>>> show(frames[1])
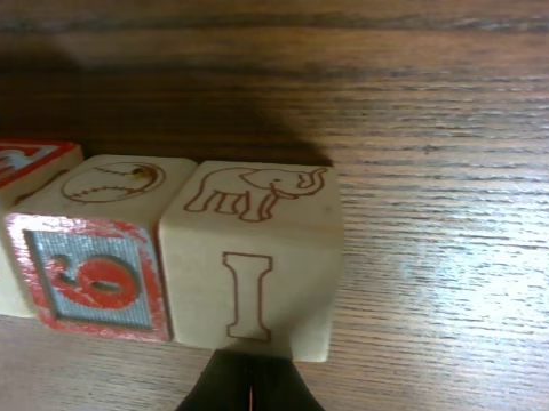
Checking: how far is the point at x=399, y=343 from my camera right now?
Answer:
10.7 cm
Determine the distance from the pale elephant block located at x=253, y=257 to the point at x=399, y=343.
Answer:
6.9 cm
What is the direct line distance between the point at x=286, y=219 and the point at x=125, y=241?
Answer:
2.8 cm
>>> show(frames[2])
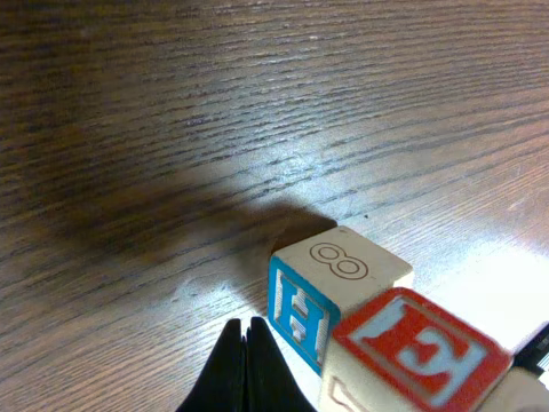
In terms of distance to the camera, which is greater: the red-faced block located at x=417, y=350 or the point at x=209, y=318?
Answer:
the point at x=209, y=318
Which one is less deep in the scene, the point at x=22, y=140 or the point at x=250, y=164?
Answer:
the point at x=22, y=140
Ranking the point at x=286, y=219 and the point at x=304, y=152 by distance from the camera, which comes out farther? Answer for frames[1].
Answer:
the point at x=304, y=152
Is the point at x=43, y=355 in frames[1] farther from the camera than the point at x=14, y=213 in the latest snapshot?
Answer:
yes
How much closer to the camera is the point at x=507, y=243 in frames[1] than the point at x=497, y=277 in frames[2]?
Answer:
19.0 cm
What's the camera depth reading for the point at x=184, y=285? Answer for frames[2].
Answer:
10.2 cm
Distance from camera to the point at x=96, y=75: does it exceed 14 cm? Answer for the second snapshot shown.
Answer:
no
